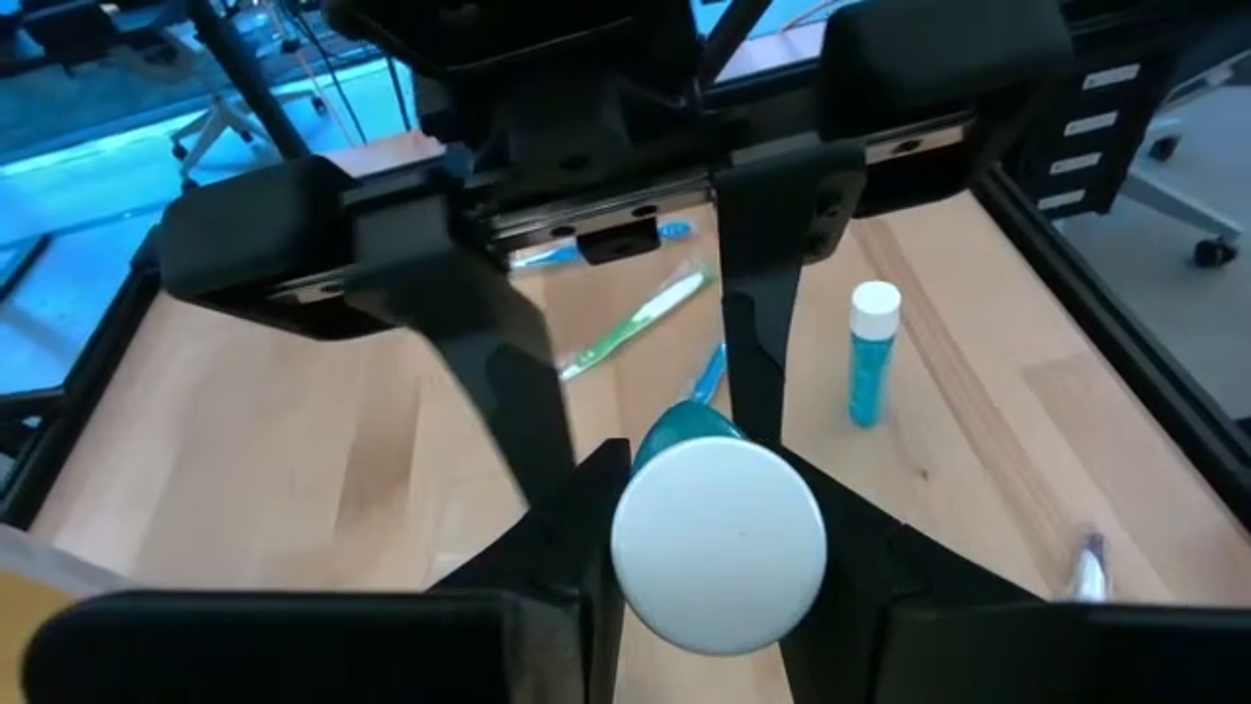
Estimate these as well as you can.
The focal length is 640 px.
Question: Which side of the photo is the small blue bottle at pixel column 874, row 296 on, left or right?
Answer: Right

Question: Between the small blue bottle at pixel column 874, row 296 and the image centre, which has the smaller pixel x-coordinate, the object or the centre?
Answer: The centre

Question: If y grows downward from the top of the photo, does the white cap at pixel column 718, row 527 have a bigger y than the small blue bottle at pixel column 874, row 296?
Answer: Yes

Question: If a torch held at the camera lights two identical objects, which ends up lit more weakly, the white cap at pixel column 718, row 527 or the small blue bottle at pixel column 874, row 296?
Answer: The small blue bottle

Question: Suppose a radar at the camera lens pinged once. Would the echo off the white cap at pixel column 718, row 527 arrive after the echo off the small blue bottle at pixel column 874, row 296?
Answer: No

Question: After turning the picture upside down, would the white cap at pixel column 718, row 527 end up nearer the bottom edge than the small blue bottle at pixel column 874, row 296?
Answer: No

